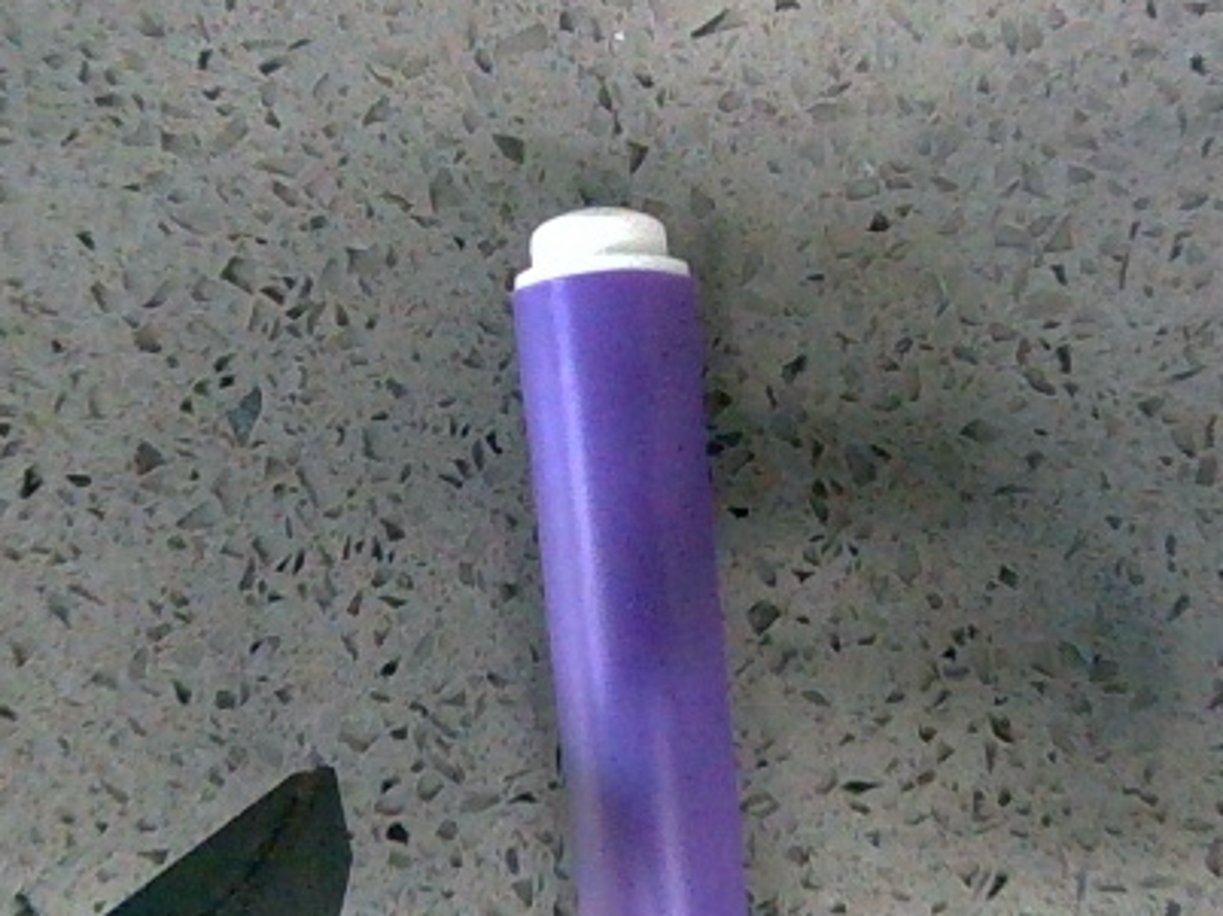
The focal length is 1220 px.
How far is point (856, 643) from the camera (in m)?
0.12
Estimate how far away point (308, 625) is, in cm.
11.6
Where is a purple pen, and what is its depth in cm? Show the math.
Location: (603, 305)
Edge pixels: (565, 755), (731, 738)
Size in pixels = sqrt((731 - 565)**2 + (755 - 738)**2) = 167 px
Actual size ~ 1.5 cm
Distance from the camera = focal length * actual size / size in pixels = 1220 * 1.5 / 167 = 11.0 cm
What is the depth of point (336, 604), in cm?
11.6
